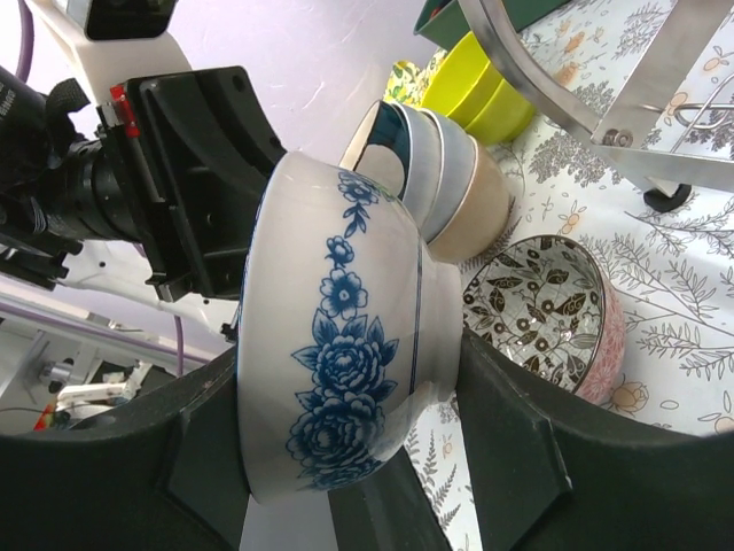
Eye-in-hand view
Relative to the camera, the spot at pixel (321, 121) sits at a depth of 31.9 inches.
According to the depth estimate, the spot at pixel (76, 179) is 8.9 inches from the camera.
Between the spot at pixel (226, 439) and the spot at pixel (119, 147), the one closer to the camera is the spot at pixel (226, 439).
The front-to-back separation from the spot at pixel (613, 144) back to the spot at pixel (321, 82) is 22.2 inches.
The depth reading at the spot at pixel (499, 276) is 11.5 inches.
